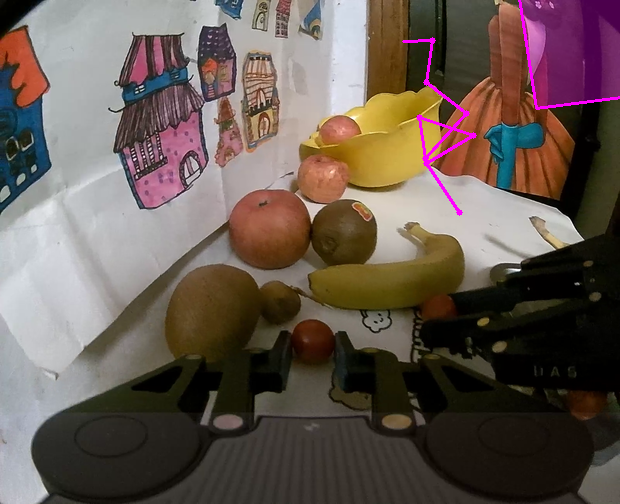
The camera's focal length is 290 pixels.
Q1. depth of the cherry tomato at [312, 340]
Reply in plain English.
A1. Close to 5.6 inches.

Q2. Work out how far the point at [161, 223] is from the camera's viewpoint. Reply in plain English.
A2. About 6.3 inches.

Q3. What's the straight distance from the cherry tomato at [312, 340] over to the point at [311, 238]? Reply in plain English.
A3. That's roughly 4.1 inches.

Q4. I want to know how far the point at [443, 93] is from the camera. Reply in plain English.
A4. The camera is 24.2 inches from the point at [443, 93].

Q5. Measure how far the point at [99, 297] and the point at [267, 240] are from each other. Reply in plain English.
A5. roughly 4.9 inches

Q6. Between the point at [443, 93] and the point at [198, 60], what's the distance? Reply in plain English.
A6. That's roughly 28.3 inches.

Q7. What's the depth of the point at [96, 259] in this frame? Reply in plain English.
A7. 4.5 inches or so.

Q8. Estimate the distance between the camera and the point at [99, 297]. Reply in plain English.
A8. About 4.5 inches from the camera.

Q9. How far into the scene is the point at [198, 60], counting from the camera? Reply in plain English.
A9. Looks like 5.9 inches.

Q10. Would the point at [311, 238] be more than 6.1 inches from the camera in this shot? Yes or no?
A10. yes

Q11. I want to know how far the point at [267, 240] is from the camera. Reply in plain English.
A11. Close to 8.3 inches.

